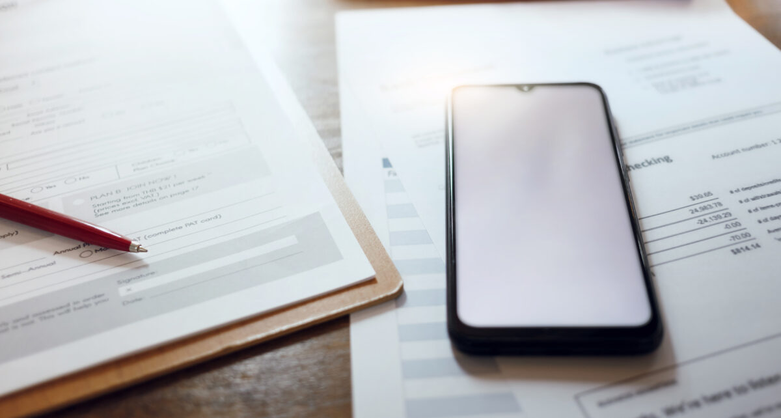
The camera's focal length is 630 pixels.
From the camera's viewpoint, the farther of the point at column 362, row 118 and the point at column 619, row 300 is the point at column 362, row 118.
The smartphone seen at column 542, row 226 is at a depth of 26.1 cm.
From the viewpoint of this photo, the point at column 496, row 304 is 23.8 cm away.
